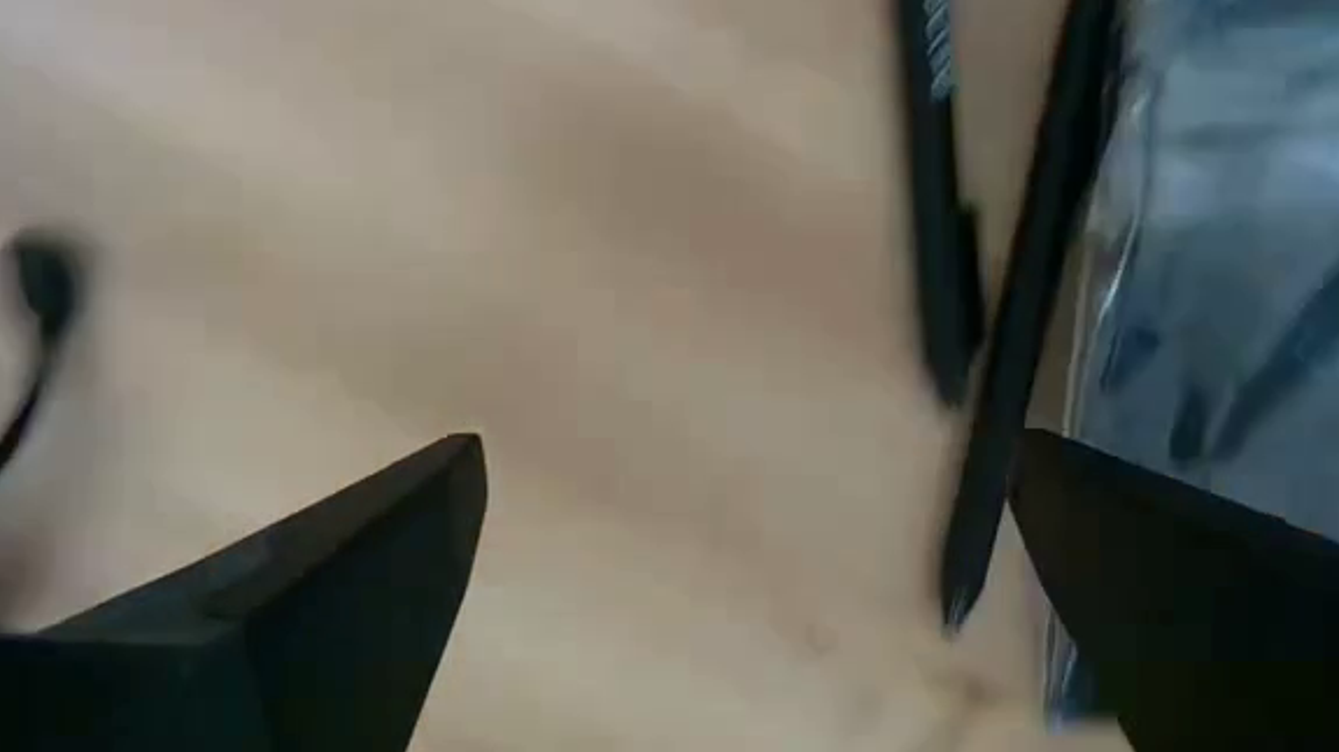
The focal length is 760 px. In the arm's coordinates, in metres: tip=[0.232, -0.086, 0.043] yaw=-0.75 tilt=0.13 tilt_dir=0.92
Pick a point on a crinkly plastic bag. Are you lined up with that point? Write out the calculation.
Crinkly plastic bag: pixel (1281, 266)
Going straight down, the gripper lands at: (738, 371)
Offset right in the picture ~ 0.108 m
Offset up in the picture ~ 0.023 m
Picture right, in the arm's axes = (cos(yaw), sin(yaw)) = (cos(-0.75), sin(-0.75)) = (0.732, -0.682)
Picture up, in the arm's axes = (-sin(yaw), cos(yaw)) = (0.682, 0.732)
Move = offset right * picture right + offset up * picture up = 0.108 * (0.732, -0.682) + 0.023 * (0.682, 0.732) = (0.095, -0.057) m
Target = tip + move = (0.232, -0.086) + (0.095, -0.057) = (0.327, -0.143) m
Length of the move = sqrt(0.095**2 + (-0.057)**2) = 0.111 m
Lined up (within 0.02 m)? 0.111 >= 0.02, so no
